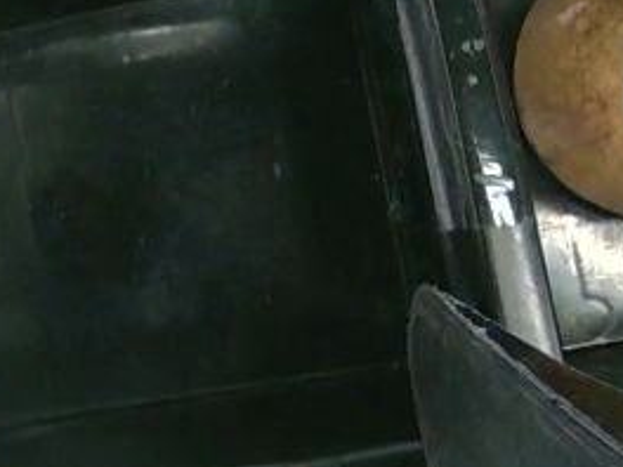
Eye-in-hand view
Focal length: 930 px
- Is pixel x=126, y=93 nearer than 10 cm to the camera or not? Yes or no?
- no
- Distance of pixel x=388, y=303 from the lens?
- 22.5 cm
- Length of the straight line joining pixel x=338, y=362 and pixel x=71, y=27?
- 10.6 cm
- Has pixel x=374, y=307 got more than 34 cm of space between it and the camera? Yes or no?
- no
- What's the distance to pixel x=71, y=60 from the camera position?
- 22.7 cm
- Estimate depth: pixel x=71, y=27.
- 22.7 cm
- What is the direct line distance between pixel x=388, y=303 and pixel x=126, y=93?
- 8.2 cm
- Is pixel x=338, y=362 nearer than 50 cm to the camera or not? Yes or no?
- yes
